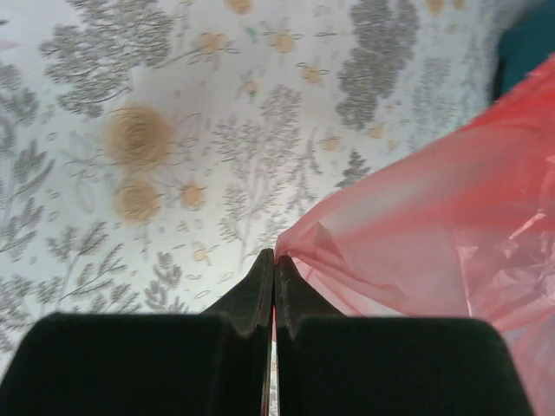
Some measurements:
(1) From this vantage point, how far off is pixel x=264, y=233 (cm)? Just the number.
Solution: 29.2
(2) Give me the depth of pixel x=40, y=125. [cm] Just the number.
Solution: 18.8
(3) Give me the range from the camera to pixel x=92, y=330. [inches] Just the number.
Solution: 1.3
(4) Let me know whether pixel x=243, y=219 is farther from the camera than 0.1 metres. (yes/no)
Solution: Yes
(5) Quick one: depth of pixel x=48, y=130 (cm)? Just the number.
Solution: 19.1
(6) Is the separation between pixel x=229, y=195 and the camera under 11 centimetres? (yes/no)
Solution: No
